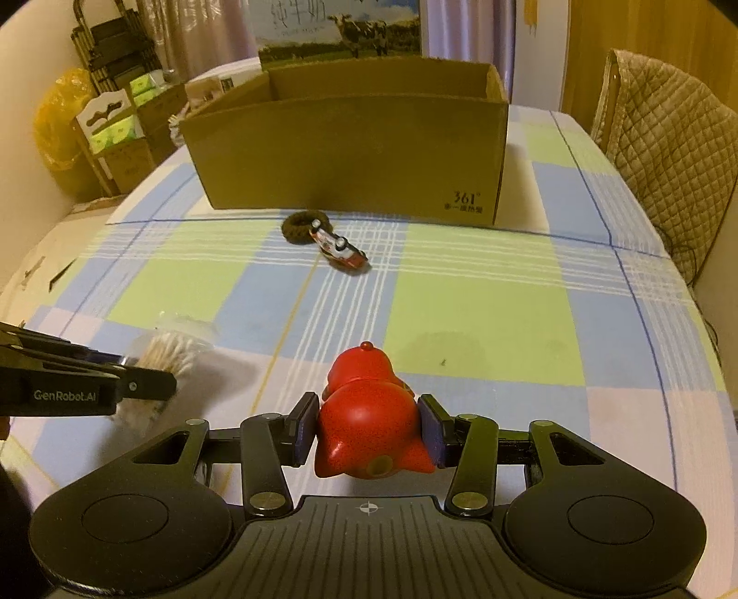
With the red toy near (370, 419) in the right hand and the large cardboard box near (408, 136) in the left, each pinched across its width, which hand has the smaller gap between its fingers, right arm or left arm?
right arm
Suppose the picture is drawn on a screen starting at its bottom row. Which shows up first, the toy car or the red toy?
the red toy
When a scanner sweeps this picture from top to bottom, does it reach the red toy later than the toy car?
yes
